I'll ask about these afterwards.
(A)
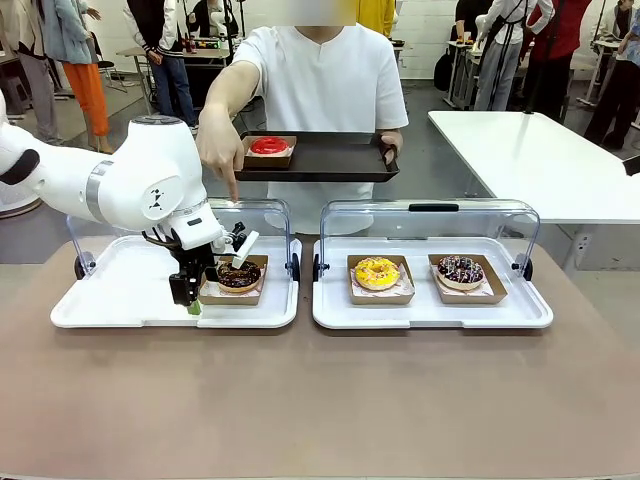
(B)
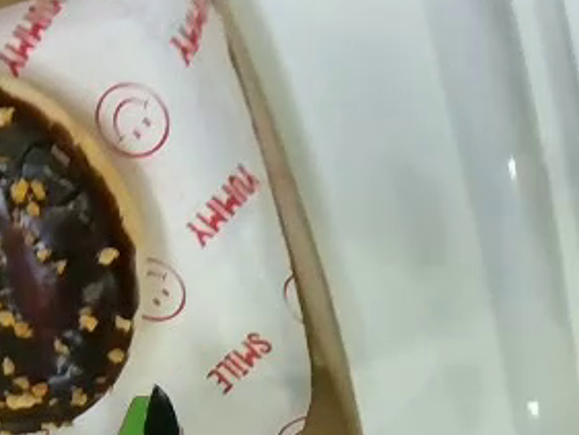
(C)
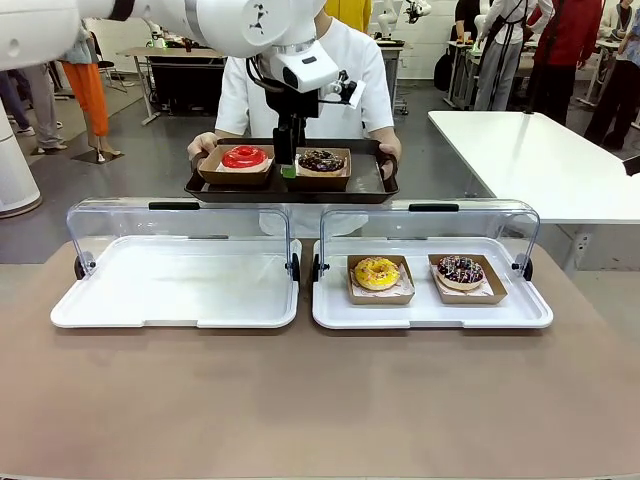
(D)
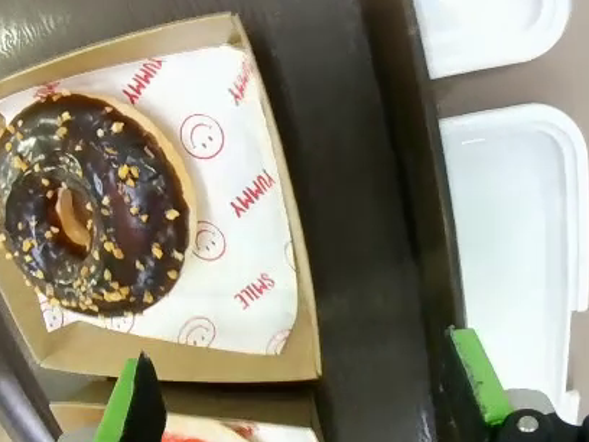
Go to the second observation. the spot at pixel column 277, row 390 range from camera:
189mm
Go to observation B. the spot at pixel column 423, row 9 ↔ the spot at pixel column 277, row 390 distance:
102mm
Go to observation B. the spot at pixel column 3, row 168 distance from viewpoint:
145mm
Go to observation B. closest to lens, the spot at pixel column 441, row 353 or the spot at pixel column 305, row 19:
the spot at pixel column 305, row 19
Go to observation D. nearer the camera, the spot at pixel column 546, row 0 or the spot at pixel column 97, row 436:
the spot at pixel column 97, row 436
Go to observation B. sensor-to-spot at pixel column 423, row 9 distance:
147mm
